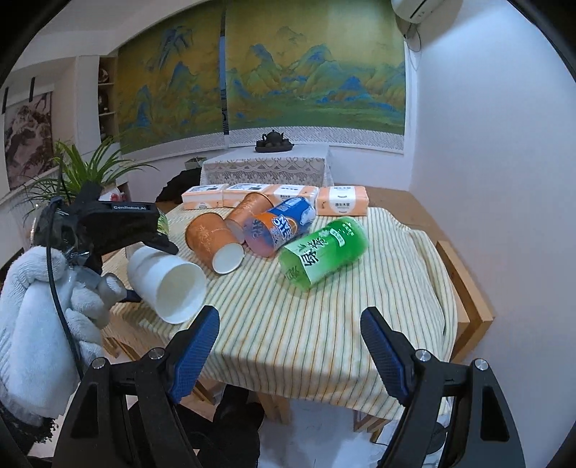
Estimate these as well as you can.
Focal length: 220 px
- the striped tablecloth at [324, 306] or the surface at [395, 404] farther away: The striped tablecloth at [324, 306]
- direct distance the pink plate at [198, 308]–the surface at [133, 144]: Pink plate not visible
